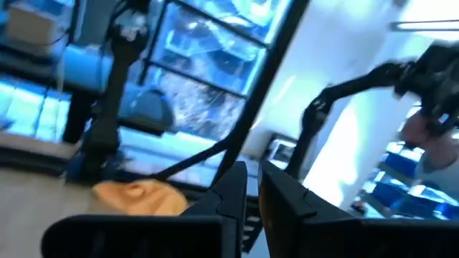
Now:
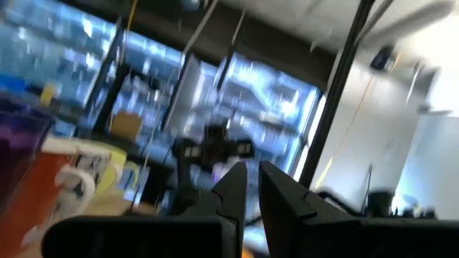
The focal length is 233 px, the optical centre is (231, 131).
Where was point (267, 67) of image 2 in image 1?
out of view
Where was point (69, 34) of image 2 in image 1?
out of view
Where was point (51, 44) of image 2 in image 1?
out of view
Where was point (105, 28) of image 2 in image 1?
out of view
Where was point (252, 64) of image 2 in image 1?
out of view
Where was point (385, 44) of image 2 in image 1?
out of view
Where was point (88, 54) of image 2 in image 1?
out of view
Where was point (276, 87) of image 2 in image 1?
out of view
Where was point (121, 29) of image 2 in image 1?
out of view
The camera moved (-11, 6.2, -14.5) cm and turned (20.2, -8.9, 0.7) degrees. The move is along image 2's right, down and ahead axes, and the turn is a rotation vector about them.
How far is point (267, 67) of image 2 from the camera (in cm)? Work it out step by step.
In image 1: out of view, so can't triangulate
Depth by eye ≈ 254.6 cm
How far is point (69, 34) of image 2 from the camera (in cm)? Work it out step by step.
In image 1: out of view, so can't triangulate
Depth by eye ≈ 225.2 cm
